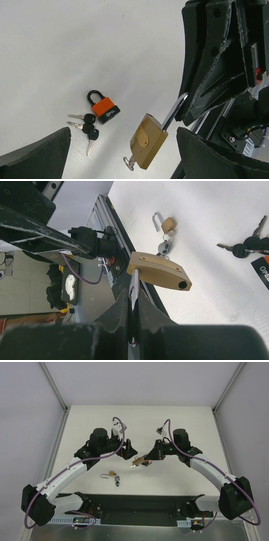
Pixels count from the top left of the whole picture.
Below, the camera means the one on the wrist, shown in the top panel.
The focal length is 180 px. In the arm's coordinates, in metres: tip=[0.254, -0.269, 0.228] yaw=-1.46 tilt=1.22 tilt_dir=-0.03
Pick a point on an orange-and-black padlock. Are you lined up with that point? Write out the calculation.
Orange-and-black padlock: at (104, 107)
Spot straight below the gripper: (86, 151)
Offset right in the picture ≈ 0.028 m
Offset up in the picture ≈ 0.086 m
Picture right, in the arm's axes = (cos(yaw), sin(yaw)) = (cos(-1.46), sin(-1.46)) = (0.111, -0.994)
Picture up, in the arm's axes = (-sin(yaw), cos(yaw)) = (0.994, 0.111)
Move = offset right * picture right + offset up * picture up = 0.028 * (0.111, -0.994) + 0.086 * (0.994, 0.111) = (0.089, -0.018) m
Target = tip + move = (0.254, -0.269) + (0.089, -0.018) = (0.343, -0.287) m
Distance to move = sqrt(0.089^2 + (-0.018)^2) = 0.091 m
Lined up (within 0.02 m)? 0.091 >= 0.02, so no
